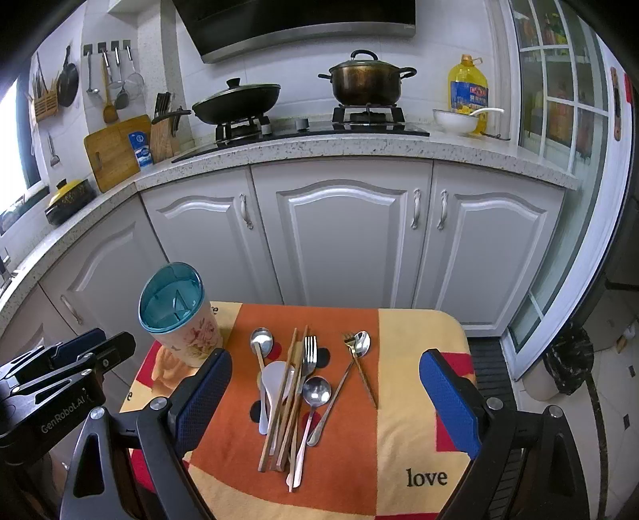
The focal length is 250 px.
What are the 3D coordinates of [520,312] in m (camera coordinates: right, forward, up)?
(0.822, 0.768, -0.116)

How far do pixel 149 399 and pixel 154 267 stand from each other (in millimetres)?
606

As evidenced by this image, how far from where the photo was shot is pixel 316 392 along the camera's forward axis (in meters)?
0.308

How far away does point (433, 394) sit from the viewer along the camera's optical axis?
94 mm

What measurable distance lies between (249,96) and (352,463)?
90.8 centimetres

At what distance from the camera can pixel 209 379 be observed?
88 millimetres

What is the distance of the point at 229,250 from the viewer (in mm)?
747

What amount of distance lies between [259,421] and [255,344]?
0.131 metres

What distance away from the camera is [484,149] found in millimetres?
415

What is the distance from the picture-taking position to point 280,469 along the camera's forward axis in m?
0.236

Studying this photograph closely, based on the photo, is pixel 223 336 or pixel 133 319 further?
pixel 133 319

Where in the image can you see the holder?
[180, 316]

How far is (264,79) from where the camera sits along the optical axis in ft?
2.603

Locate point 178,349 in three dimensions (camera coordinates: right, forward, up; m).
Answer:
(-0.219, 0.322, -0.100)

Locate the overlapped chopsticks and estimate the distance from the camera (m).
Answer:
(284, 396), 0.317 m

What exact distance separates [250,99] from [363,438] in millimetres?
885

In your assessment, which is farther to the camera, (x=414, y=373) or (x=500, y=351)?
(x=500, y=351)

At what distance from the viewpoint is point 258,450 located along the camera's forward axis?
26.5 cm

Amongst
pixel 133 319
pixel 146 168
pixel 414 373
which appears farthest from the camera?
pixel 146 168
